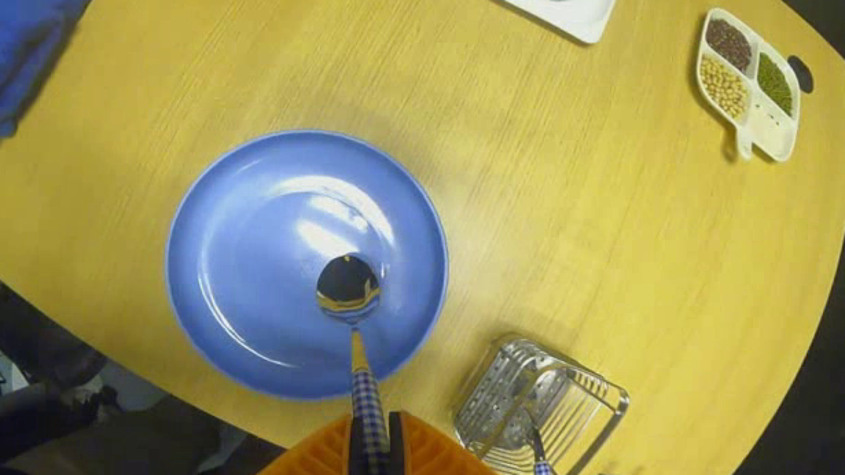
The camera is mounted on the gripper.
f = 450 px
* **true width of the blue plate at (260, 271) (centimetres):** 20.7
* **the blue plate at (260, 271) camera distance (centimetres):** 32.9
